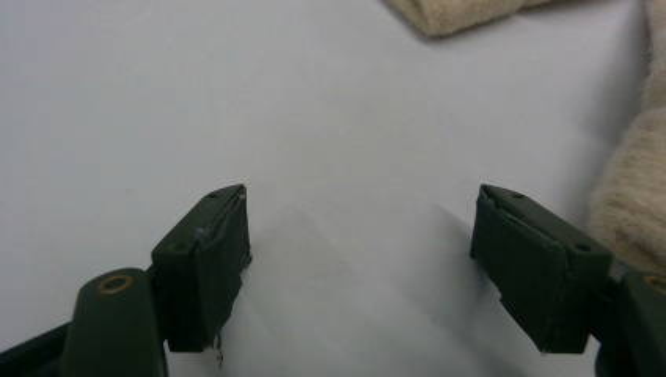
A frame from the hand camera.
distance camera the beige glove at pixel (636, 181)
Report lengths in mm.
It's 95 millimetres away.
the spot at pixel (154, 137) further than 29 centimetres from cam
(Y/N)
N
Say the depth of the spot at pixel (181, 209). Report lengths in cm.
Estimated at 11.4 centimetres.
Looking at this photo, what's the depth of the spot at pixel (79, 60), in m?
Somewhere near 0.150 metres.
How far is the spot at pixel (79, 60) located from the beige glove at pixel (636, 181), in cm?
Roughly 21.3 centimetres in a straight line.
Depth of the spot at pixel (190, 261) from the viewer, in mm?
I'd say 61 millimetres.
